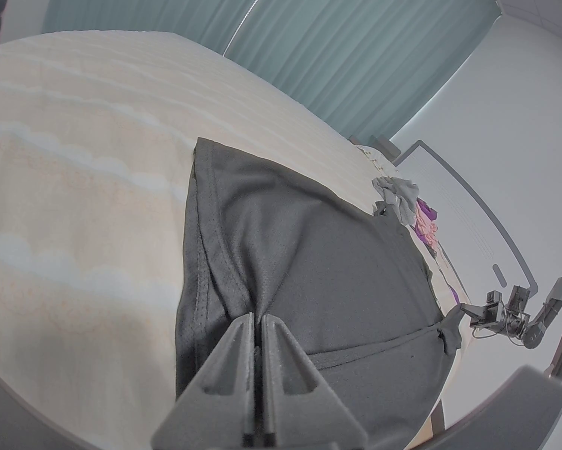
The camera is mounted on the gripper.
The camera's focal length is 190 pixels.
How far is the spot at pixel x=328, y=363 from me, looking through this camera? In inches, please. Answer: 4.7 inches
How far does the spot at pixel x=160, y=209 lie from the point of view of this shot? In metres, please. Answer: 0.113 metres
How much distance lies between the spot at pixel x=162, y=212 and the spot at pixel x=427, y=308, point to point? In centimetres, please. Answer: 45.1 centimetres
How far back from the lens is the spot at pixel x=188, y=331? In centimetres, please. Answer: 8.4 centimetres
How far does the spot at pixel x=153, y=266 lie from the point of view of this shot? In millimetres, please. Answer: 90 millimetres
